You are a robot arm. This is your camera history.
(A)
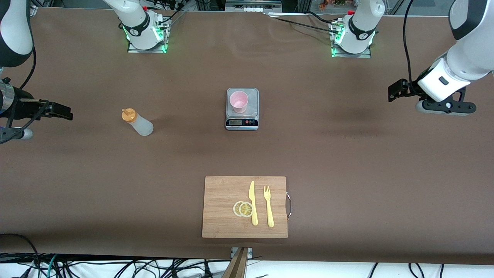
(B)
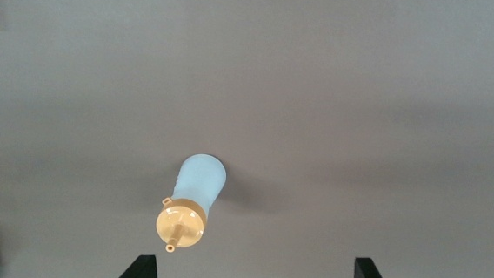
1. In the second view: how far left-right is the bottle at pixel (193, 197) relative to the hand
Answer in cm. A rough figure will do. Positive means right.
-9
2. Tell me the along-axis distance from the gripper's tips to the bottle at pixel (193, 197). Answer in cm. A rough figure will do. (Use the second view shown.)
23
